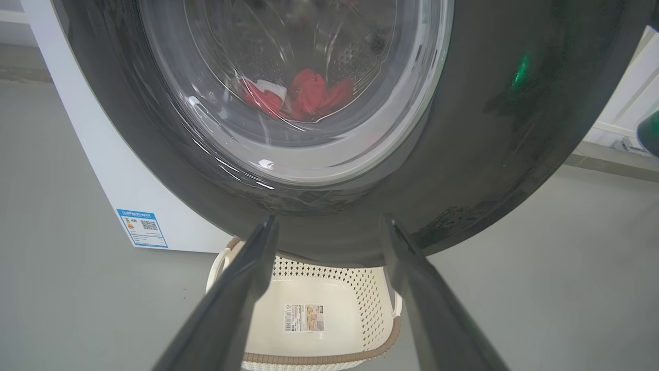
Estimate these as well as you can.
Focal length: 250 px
Judging by eye, point (73, 322) is 41.8 centimeters from the camera.
distance from point (532, 265) to point (46, 308) is roughly 111.5 centimeters
The depth of point (136, 229) is 49.4 centimeters.
The range from the camera to point (46, 308) is 42.4 centimeters.
Ranking point (532, 265) and point (89, 325) by depth, the farther comes out as point (532, 265).
Point (45, 162) appears at a camera distance of 63.0 centimeters.
The camera is separated from point (603, 226) by 87.5 centimeters.
